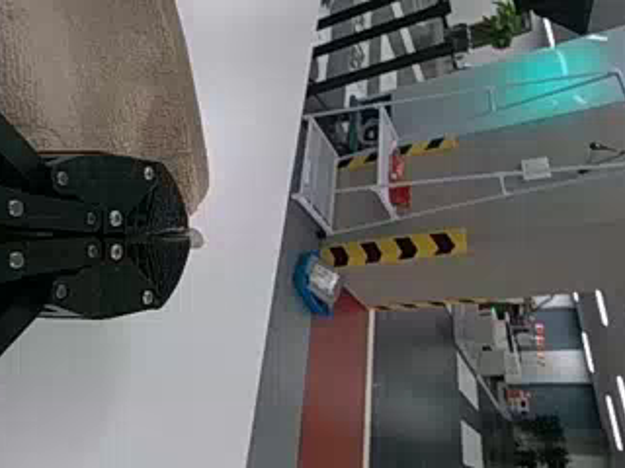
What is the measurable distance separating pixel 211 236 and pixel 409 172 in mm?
2153

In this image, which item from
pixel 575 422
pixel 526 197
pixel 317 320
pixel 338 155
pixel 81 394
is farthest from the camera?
pixel 575 422

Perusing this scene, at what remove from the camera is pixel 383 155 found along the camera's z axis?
2.10 metres

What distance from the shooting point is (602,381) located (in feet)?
32.79

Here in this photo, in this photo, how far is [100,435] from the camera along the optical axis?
9.45 inches

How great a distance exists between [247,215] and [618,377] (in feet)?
34.84

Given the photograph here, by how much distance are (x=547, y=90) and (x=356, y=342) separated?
6.052ft

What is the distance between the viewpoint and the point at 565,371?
1191.3 cm

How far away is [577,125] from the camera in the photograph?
2.04m

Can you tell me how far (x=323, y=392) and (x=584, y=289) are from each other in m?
1.58

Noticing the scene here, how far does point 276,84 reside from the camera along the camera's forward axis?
0.49 metres

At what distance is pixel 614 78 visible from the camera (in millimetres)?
2094

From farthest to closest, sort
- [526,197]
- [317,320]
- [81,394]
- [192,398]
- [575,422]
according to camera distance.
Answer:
1. [575,422]
2. [317,320]
3. [526,197]
4. [192,398]
5. [81,394]

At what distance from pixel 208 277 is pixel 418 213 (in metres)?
1.85

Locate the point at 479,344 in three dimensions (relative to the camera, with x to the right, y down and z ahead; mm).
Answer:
(2659, 1755, 6614)

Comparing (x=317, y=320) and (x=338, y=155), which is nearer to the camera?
(x=317, y=320)

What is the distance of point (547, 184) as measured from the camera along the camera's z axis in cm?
196.1

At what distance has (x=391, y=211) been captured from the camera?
2.12 metres

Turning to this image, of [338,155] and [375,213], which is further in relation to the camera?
[338,155]

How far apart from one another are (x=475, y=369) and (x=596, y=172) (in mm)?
6310

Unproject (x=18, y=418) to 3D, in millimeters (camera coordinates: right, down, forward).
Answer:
(-139, 87, 206)

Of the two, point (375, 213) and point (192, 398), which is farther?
point (375, 213)

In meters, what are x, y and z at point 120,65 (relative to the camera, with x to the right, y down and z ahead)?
(-0.117, -0.103, 0.262)
